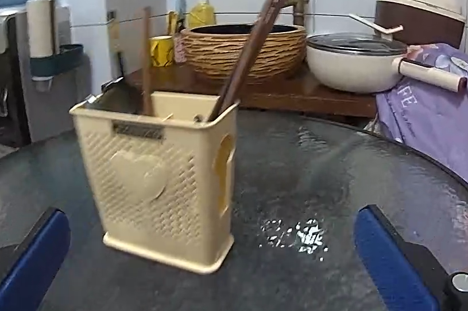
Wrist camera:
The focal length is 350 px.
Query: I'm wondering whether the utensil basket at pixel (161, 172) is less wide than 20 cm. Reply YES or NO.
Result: YES
